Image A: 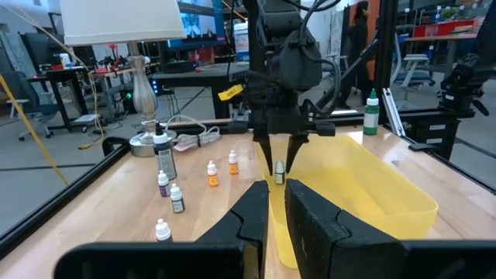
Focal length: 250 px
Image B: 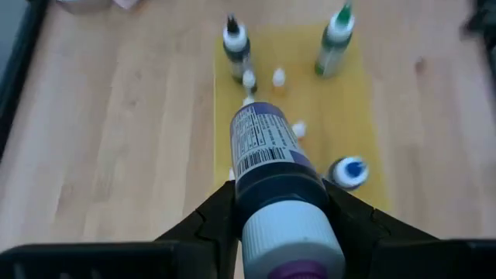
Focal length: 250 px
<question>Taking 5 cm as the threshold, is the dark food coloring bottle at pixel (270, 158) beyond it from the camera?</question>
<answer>Yep</answer>
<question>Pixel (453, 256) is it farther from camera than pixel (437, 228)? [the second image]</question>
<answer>Nope</answer>
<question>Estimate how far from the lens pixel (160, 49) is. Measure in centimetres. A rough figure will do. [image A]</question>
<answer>From the look of it, pixel (160, 49) is 126 cm from the camera.</answer>
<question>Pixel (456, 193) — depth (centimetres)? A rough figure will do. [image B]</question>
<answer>Measured from the camera, pixel (456, 193) is 32 cm away.</answer>
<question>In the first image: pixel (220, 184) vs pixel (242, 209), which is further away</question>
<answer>Between pixel (220, 184) and pixel (242, 209), the more distant from the lens is pixel (220, 184).</answer>
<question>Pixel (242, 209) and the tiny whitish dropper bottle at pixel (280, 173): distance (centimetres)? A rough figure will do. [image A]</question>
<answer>Straight-line distance, pixel (242, 209) to the tiny whitish dropper bottle at pixel (280, 173): 39 cm.</answer>
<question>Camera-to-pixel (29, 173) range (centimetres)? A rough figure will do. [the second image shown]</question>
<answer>The estimated depth of pixel (29, 173) from the camera is 38 cm.</answer>
